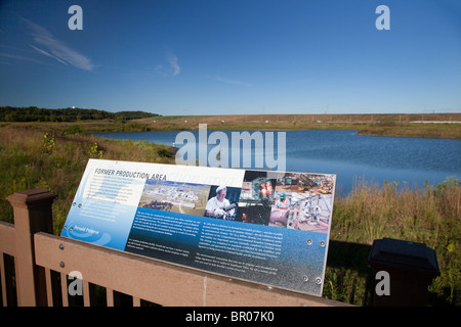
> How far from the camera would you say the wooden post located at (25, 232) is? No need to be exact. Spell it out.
One hundred thirty-six centimetres
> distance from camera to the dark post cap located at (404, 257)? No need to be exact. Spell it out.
Ninety-four centimetres
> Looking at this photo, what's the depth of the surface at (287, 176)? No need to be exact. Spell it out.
One hundred eighteen centimetres
